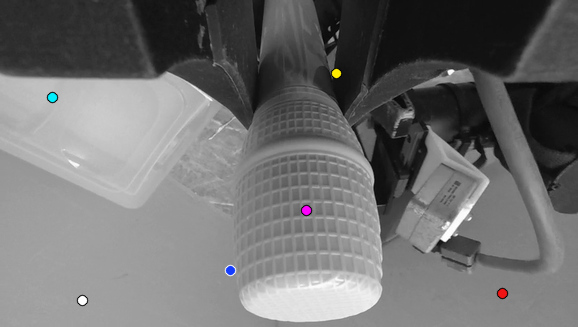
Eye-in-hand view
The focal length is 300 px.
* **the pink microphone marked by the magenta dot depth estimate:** 0.067 m.
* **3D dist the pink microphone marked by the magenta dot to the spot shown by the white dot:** 0.409 m.
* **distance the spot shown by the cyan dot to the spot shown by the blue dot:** 0.423 m.
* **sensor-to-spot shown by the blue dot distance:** 0.573 m.
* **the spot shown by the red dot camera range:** 0.365 m.
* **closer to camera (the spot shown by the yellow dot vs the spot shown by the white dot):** The spot shown by the yellow dot.
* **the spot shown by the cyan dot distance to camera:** 0.260 m.
